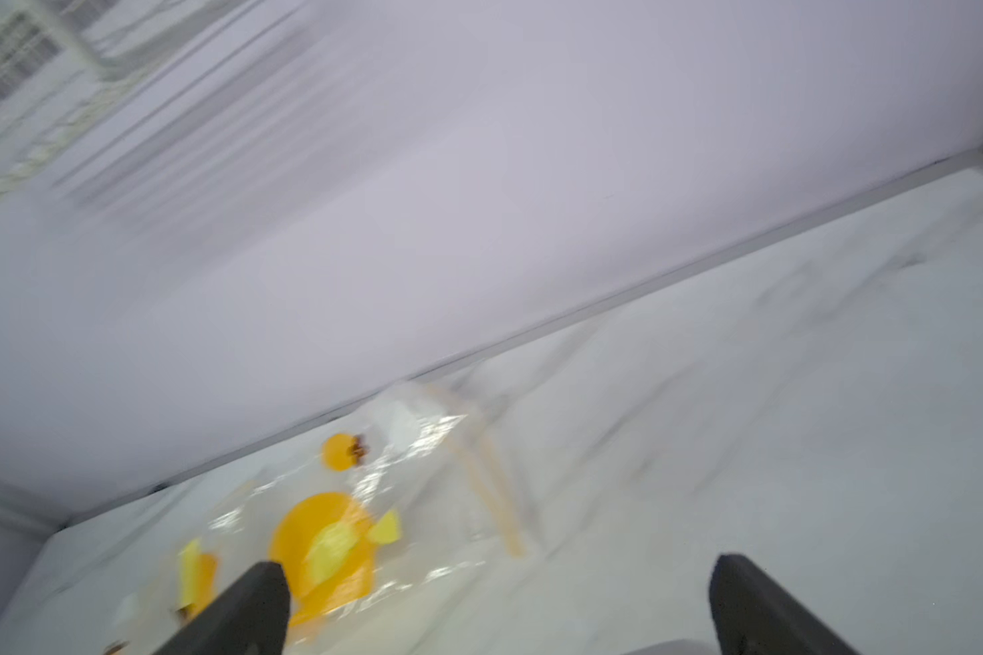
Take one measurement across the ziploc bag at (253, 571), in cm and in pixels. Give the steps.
Real size: about 32.8 cm
Opposite edges: (109, 643), (497, 450)
Apparent size = sqrt((497 - 109)^2 + (643 - 450)^2) = 433 px
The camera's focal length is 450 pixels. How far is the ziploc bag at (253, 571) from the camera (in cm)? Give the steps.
Distance = focal length * real size / apparent size = 450 * 32.8 / 433 = 34.1 cm
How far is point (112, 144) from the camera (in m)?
0.34
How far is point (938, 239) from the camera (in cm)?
31.6
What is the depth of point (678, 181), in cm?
37.4
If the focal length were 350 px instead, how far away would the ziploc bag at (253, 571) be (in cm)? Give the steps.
Distance = focal length * real size / apparent size = 350 * 32.8 / 433 = 26.5 cm
